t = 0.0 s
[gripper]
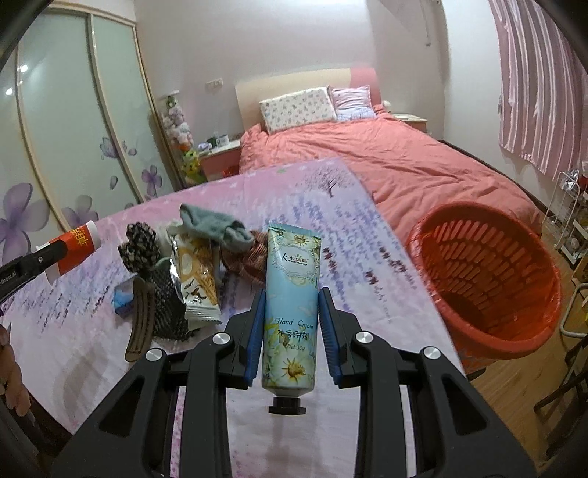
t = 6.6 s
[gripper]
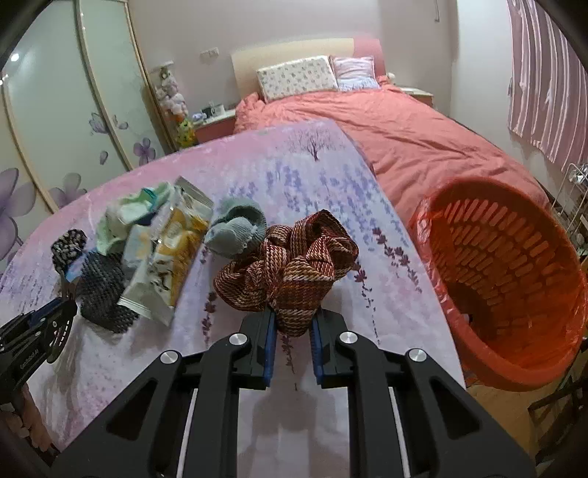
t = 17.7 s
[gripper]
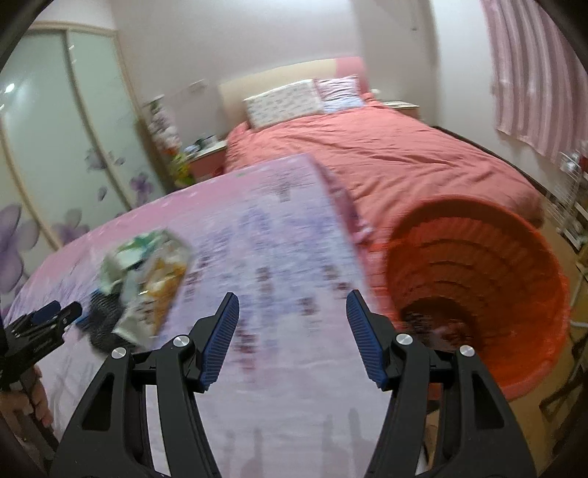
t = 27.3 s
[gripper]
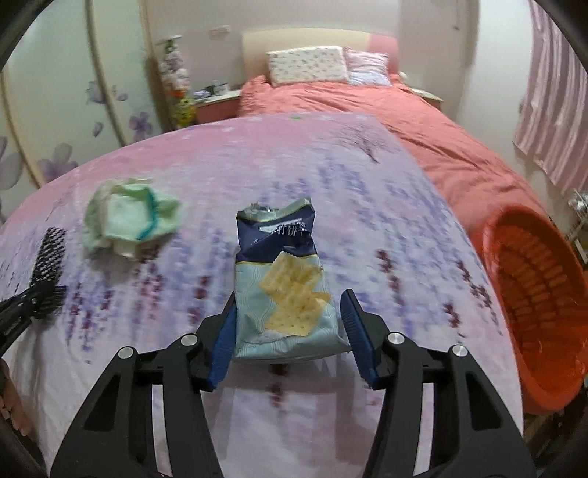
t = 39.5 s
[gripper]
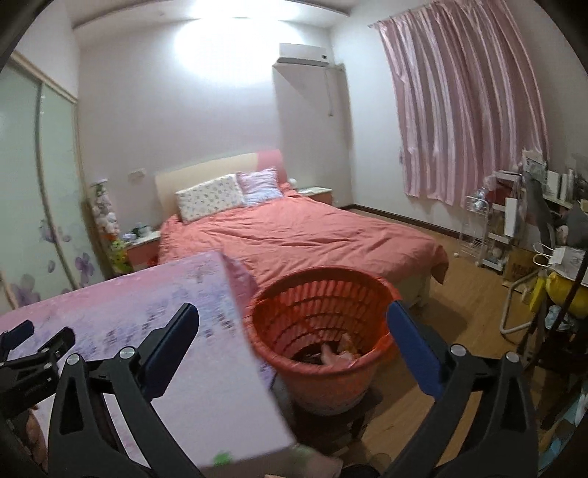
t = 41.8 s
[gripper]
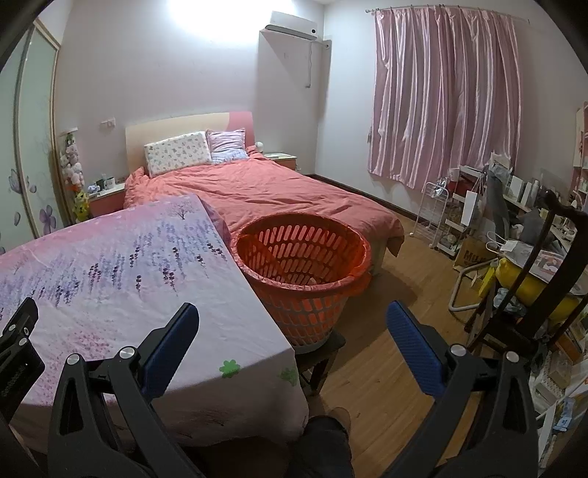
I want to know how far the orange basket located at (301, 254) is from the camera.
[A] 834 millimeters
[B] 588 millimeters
B
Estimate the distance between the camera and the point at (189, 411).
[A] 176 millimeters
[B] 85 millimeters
A
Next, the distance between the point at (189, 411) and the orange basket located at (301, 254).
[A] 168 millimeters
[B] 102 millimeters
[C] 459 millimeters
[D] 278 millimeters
C
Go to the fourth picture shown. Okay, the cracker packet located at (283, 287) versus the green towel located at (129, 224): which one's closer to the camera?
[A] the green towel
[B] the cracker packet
B
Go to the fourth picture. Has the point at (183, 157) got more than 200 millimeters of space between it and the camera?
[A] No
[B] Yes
B
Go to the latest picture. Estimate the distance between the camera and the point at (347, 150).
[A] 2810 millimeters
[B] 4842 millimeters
A
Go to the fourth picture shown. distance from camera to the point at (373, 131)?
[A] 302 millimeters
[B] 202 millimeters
A
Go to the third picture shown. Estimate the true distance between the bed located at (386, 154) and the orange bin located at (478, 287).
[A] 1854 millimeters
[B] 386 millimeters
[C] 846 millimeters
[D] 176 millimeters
C
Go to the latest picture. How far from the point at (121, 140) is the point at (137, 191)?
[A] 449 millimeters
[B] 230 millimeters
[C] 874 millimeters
C
